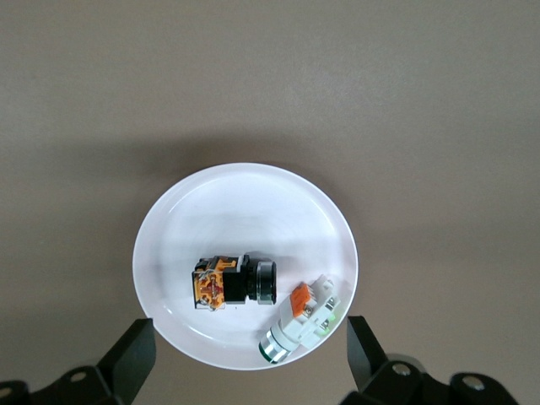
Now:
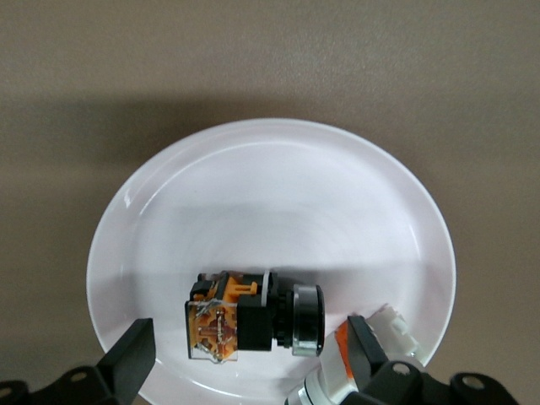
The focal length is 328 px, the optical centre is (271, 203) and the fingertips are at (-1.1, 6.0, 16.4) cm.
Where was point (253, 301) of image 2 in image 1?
[232, 270]
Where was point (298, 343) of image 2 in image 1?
[260, 296]
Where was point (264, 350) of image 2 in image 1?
[240, 301]
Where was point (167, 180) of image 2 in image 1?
[179, 200]
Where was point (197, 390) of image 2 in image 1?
[200, 337]
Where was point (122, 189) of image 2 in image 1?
[153, 207]
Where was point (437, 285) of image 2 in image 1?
[348, 259]
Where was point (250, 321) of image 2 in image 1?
[231, 283]
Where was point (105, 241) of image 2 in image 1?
[142, 240]
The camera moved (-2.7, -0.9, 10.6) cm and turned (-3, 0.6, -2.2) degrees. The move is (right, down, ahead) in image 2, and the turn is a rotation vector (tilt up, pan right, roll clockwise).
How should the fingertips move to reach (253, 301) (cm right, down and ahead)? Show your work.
In image 1: (232, 270)
Lens distortion: small
Corrected for the turn = (232, 270) rotated by (3, -0.6, 2.2) degrees = (227, 251)
Parallax in y = 251 - 301 = -50 px
Pixels from centre = 251 - 203 = 48 px
Depth = (focal length * move down - pixels from centre * move ahead) / parallax = (328 * (-0.9) - 48 * 10.6) / (-50) = (-295.2 - 508.8) / (-50) = -804 / (-50) = 16.1 cm
Right of the camera = (x - centre x) * depth / focal length = (253 - 271) * 16.1 / 328 = -0.9 cm
Down from the camera = (y - centre y) * depth / focal length = (301 - 203) * 16.1 / 328 = 4.8 cm
Offset = (right, down, depth) - fingertips = (-0.9, 4.8, 16.1) - (-1.1, 6.0, 16.4) = (0.2, -1.2, -0.3) cm
Between the fingers? maybe
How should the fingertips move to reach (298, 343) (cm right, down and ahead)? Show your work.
In image 1: (260, 296)
Lens distortion: small
Corrected for the turn = (260, 296) rotated by (3, -0.6, 2.2) degrees = (254, 277)
Parallax in y = 277 - 343 = -66 px
Pixels from centre = 277 - 203 = 74 px
Depth = (focal length * move down - pixels from centre * move ahead) / parallax = (328 * (-0.9) - 74 * 10.6) / (-66) = (-295.2 - 784.4) / (-66) = -1079.6 / (-66) = 16.4 cm
Right of the camera = (x - centre x) * depth / focal length = (298 - 271) * 16.4 / 328 = 1.3 cm
Down from the camera = (y - centre y) * depth / focal length = (343 - 203) * 16.4 / 328 = 7.0 cm
Offset = (right, down, depth) - fingertips = (1.3, 7.0, 16.4) - (-1.1, 6.0, 16.4) = (2.4, 1.0, 0.0) cm
Between the fingers? maybe
